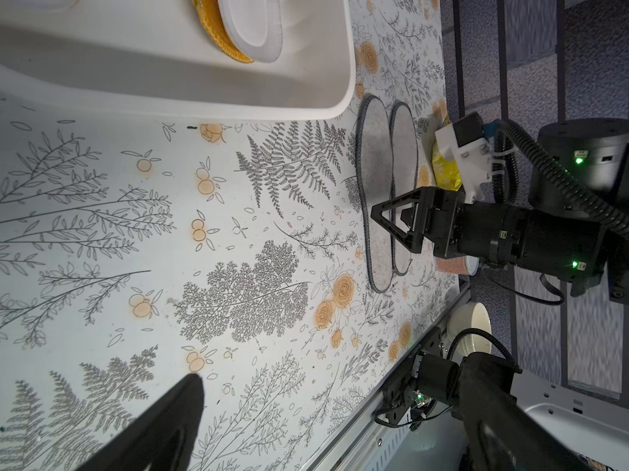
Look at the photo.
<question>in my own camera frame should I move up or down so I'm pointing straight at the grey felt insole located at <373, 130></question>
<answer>Up, in the camera frame.</answer>
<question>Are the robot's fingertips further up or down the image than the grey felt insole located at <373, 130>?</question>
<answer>The robot's fingertips are further down in the image.</answer>
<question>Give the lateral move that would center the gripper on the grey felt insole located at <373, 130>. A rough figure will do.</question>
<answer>Best guess: 6 cm right.</answer>
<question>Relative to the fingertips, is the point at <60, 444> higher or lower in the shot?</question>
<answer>In the shot, the point at <60, 444> appears lower than the fingertips.</answer>
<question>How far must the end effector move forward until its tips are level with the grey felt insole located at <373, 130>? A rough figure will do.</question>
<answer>33 cm from the fingertips.</answer>
